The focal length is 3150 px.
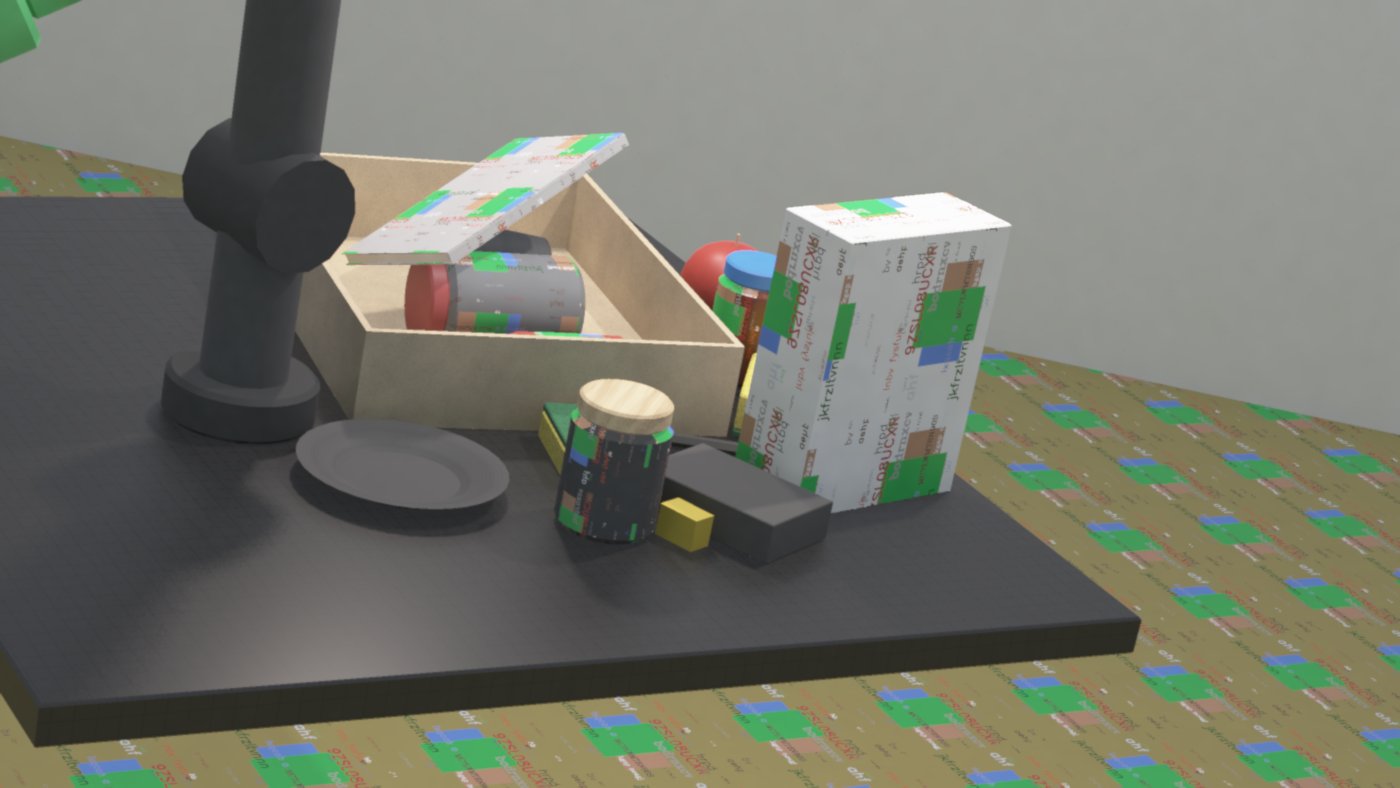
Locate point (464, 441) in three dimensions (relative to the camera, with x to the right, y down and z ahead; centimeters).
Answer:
(-17.1, 3.5, 228.9)

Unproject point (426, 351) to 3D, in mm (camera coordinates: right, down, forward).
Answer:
(-201, -31, 2313)

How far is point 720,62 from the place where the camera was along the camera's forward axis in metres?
4.805

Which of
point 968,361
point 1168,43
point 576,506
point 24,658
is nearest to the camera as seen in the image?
point 24,658

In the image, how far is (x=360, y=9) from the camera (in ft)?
15.881

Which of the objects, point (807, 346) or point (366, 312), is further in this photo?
point (366, 312)

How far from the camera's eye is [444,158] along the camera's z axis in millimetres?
4907

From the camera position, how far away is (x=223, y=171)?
86.75 inches

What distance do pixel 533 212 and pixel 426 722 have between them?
2.862 ft

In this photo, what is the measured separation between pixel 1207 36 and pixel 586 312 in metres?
2.299

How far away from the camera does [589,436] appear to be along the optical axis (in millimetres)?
2175

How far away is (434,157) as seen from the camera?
16.105ft

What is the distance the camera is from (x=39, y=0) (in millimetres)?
1952

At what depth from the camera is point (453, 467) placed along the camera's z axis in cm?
226.4

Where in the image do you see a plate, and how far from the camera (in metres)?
[402, 464], 2.256 metres

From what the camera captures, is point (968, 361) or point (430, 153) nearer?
point (968, 361)

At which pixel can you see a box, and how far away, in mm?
(746, 503), 2238 mm

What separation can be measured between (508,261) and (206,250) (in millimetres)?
292

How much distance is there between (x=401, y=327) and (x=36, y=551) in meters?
0.543
